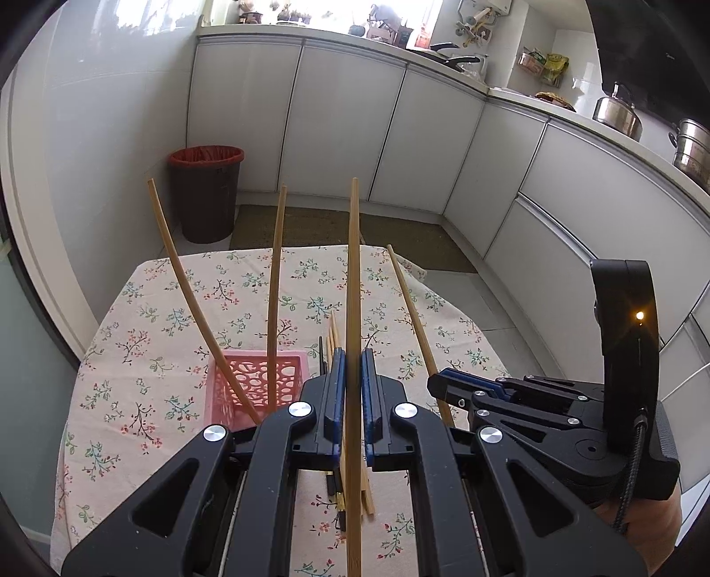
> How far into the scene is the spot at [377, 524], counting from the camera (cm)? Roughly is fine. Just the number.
19
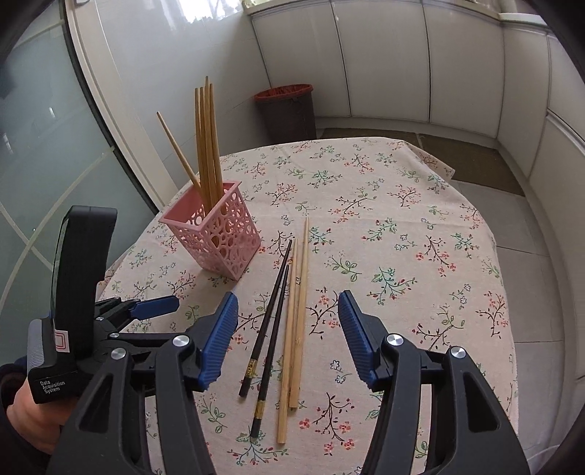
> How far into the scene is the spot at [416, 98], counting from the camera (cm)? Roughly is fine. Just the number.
76
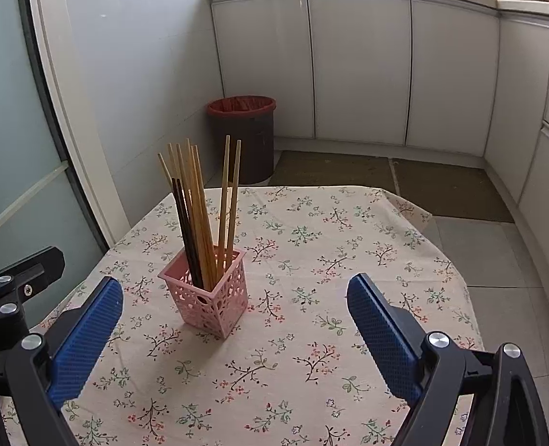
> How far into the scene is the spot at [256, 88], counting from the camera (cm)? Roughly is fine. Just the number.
116
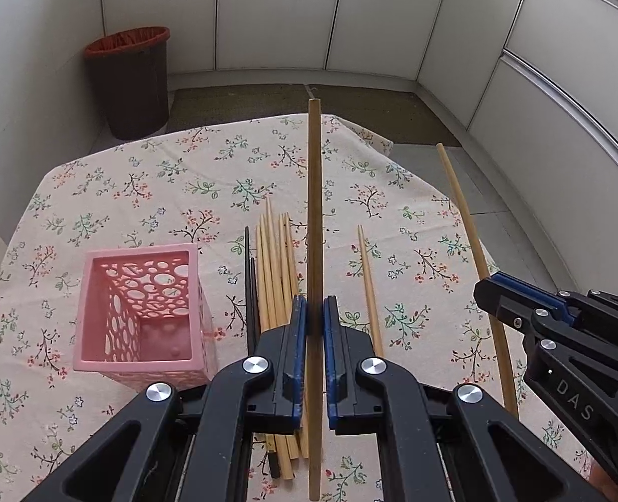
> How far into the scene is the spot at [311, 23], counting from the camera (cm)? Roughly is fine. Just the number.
84
